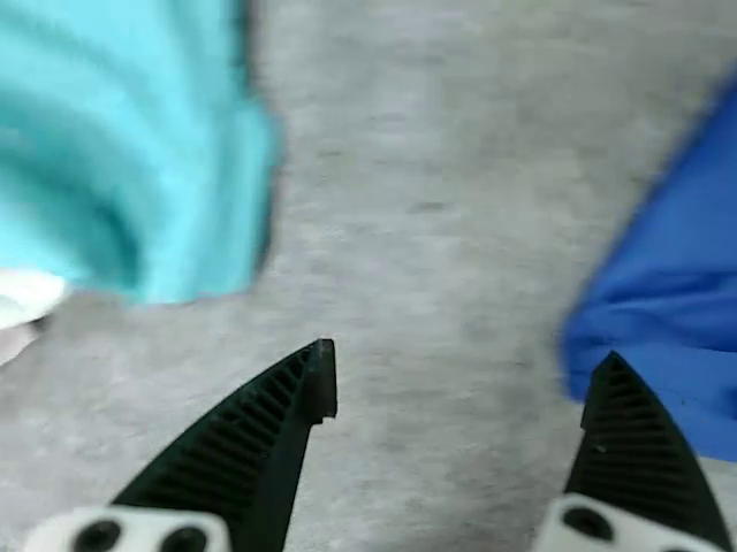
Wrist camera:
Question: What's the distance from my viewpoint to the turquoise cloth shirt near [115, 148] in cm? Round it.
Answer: 16 centimetres.

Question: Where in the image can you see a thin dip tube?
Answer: Not visible.

